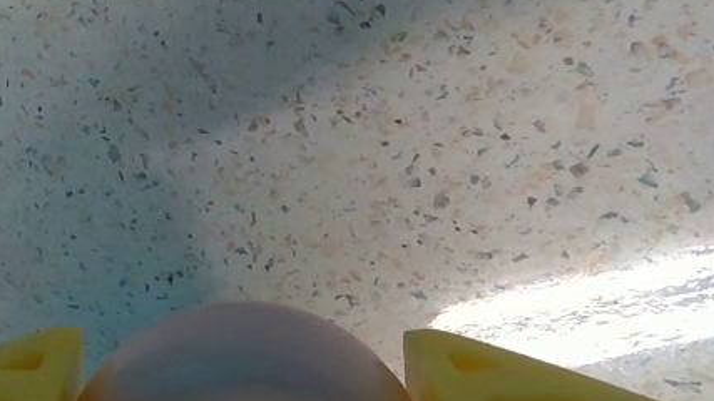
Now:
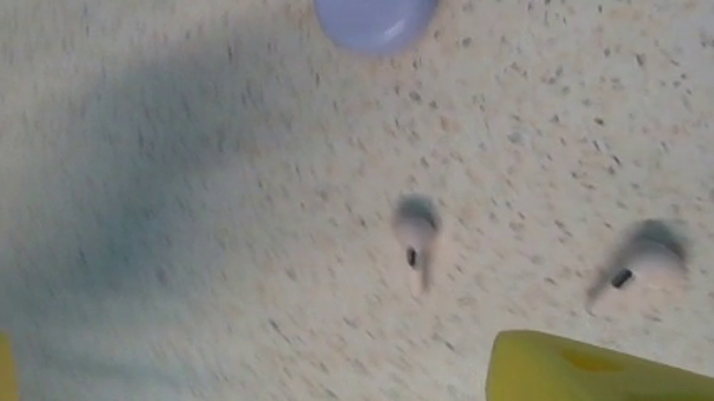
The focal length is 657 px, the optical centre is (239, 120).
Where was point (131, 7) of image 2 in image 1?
out of view
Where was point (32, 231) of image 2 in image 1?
out of view
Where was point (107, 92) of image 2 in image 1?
[12, 83]
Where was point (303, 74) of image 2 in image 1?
out of view
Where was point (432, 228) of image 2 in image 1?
out of view
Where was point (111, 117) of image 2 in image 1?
[35, 127]
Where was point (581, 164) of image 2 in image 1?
out of view
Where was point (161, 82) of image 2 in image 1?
[125, 35]
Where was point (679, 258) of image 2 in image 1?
out of view
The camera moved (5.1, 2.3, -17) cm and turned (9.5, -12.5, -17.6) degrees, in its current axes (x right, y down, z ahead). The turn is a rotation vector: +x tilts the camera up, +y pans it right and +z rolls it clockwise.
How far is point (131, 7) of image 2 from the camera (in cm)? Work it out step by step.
Match in image 1: out of view, so can't triangulate
Depth ~ 34.9 cm
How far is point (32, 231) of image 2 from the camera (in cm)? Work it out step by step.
Match in image 1: out of view, so can't triangulate
Depth ~ 41.2 cm
